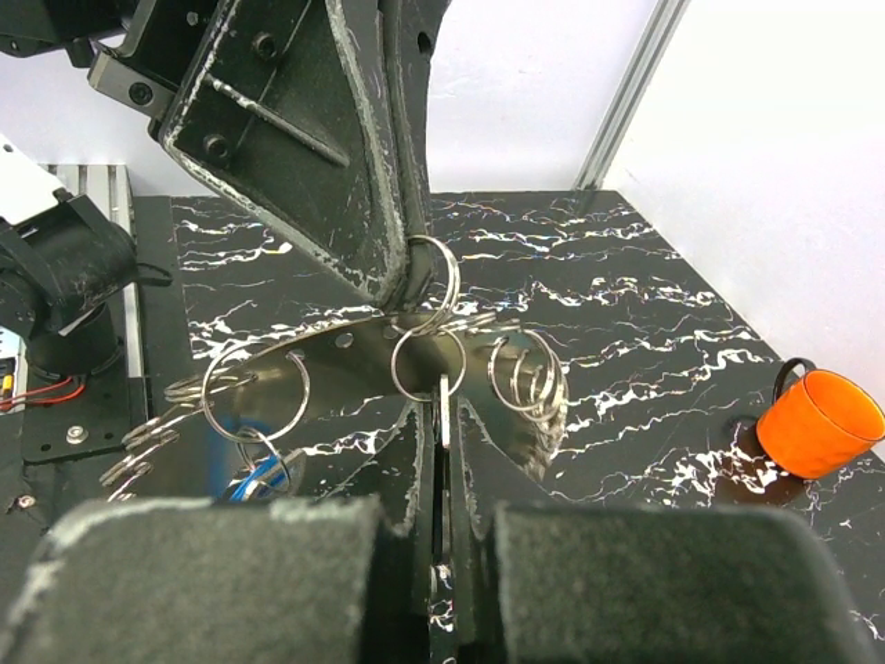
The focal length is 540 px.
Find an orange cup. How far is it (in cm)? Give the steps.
Position in the image: (822, 422)
Endpoints: (799, 476), (843, 378)
Span in pixels = √((843 - 799)² + (476 - 378)²) = 107 px
Real span ≈ 11.3 cm
Depth = focal length × real span / span in pixels = 540 × 11.3 / 107 = 57.0 cm
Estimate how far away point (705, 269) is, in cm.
80.3
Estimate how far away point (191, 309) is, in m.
0.529
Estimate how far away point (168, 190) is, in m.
0.699
